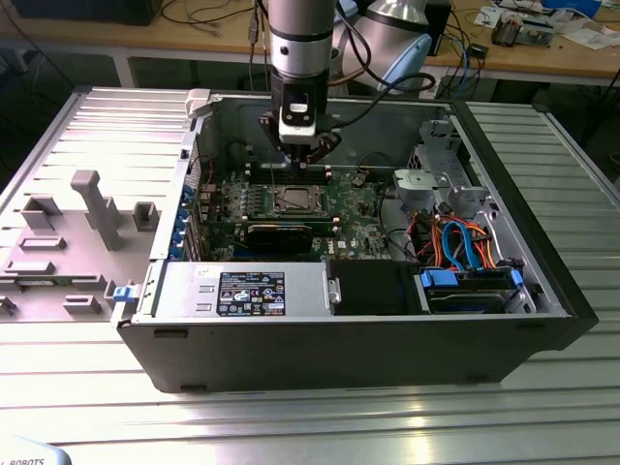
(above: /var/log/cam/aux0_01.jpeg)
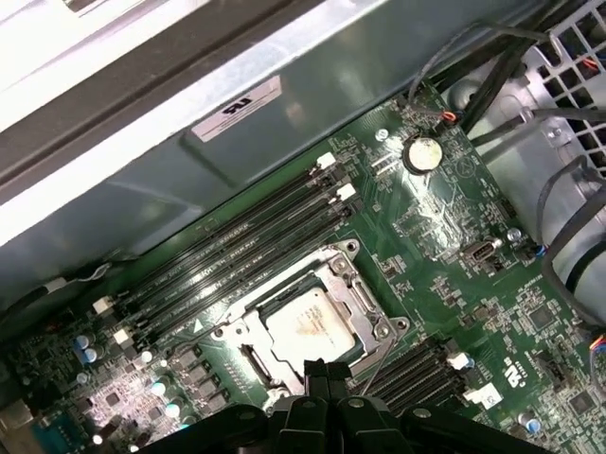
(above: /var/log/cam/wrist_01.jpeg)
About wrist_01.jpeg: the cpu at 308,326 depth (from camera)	21.5 centimetres
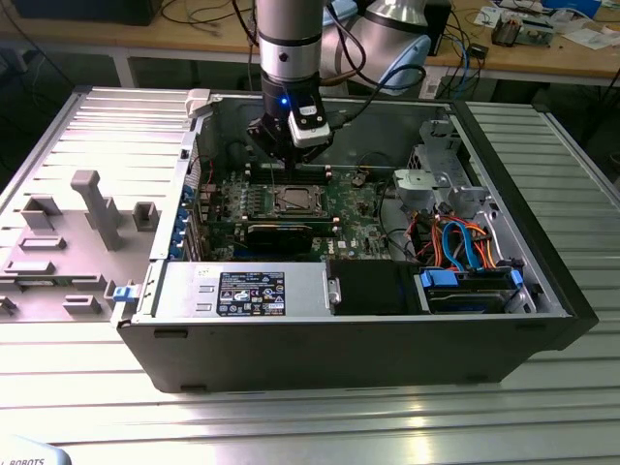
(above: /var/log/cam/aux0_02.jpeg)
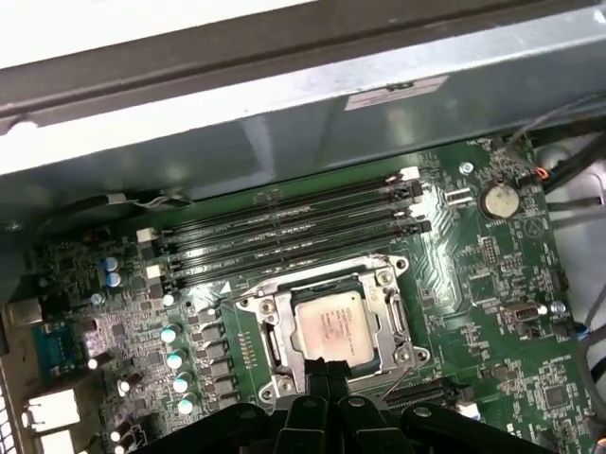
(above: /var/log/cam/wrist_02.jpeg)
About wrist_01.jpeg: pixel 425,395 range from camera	22.0 centimetres
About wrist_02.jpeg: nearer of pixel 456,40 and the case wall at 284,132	pixel 456,40
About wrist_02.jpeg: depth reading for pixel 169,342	21.6 centimetres
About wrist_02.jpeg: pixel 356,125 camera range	14.1 centimetres
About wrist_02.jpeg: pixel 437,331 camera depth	22.1 centimetres
